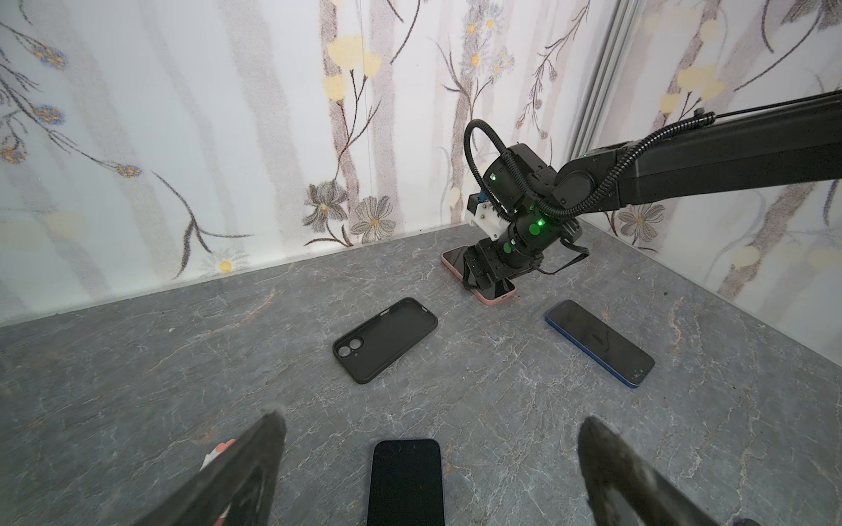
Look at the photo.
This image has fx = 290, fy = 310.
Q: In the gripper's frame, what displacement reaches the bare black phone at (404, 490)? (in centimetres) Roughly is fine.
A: Go 2 cm to the left, 22 cm down and 10 cm forward.
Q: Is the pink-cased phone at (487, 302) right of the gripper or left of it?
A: Right, I think.
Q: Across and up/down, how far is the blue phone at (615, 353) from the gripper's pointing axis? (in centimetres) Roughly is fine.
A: Aligning the claw with the blue phone at (615, 353) in the gripper's own frame takes 27 cm to the right and 22 cm down.
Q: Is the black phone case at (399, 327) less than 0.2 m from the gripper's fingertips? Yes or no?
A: No.
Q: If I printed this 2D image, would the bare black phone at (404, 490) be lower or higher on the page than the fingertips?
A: In the 2D image, the bare black phone at (404, 490) appears lower than the fingertips.
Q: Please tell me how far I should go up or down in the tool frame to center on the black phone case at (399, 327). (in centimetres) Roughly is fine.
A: It's 20 cm down in the gripper's frame.
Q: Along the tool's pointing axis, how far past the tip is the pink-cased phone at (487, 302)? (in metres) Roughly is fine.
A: 0.35 m forward.
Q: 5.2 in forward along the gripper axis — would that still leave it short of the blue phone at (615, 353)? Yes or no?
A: Yes.
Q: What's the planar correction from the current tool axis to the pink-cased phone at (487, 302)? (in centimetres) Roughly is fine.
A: The alignment correction needed for the pink-cased phone at (487, 302) in the gripper's frame is 10 cm to the right and 20 cm down.
